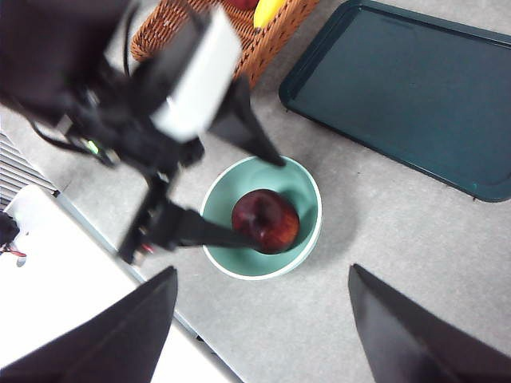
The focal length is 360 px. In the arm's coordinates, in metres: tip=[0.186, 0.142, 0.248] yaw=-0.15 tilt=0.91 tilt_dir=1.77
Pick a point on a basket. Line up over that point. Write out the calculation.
Basket: at (261, 45)
Going straight down, the gripper lands at: (363, 334)
Error right in the picture ≈ -0.065 m
Error up in the picture ≈ 0.289 m
Picture right, in the arm's axes = (cos(yaw), sin(yaw)) = (cos(-0.15), sin(-0.15)) = (0.989, -0.149)
Picture up, in the arm's axes = (-sin(yaw), cos(yaw)) = (0.149, 0.989)
Move = error right × picture right + error up × picture up = -0.065 × (0.989, -0.149) + 0.289 × (0.149, 0.989) = (-0.021, 0.296) m
Target = tip + move = (0.186, 0.142) + (-0.021, 0.296) = (0.165, 0.438) m
Distance to move = √((-0.021)² + 0.296²) = 0.297 m
Lined up already (within 0.02 m)? 0.297 ≥ 0.02, so no
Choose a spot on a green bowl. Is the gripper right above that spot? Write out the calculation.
Green bowl: at (249, 175)
Going straight down, the gripper lands at: (363, 334)
Error right in the picture ≈ -0.087 m
Error up in the picture ≈ 0.147 m
Picture right, in the arm's axes = (cos(yaw), sin(yaw)) = (cos(-0.15), sin(-0.15)) = (0.989, -0.149)
Picture up, in the arm's axes = (-sin(yaw), cos(yaw)) = (0.149, 0.989)
Move = error right × picture right + error up × picture up = -0.087 × (0.989, -0.149) + 0.147 × (0.149, 0.989) = (-0.064, 0.158) m
Target = tip + move = (0.186, 0.142) + (-0.064, 0.158) = (0.122, 0.300) m
Distance to move = √((-0.064)² + 0.158²) = 0.170 m
Lined up (within 0.02 m)? 0.170 ≥ 0.02, so no
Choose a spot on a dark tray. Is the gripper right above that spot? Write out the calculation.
Dark tray: at (412, 84)
Going straight down, the gripper lands at: (363, 334)
Error right in the picture ≈ 0.079 m
Error up in the picture ≈ 0.239 m
Picture right, in the arm's axes = (cos(yaw), sin(yaw)) = (cos(-0.15), sin(-0.15)) = (0.989, -0.149)
Picture up, in the arm's axes = (-sin(yaw), cos(yaw)) = (0.149, 0.989)
Move = error right × picture right + error up × picture up = 0.079 × (0.989, -0.149) + 0.239 × (0.149, 0.989) = (0.114, 0.225) m
Target = tip + move = (0.186, 0.142) + (0.114, 0.225) = (0.300, 0.367) m
Distance to move = √(0.114² + 0.225²) = 0.252 m
Lined up (within 0.02 m)? 0.252 ≥ 0.02, so no
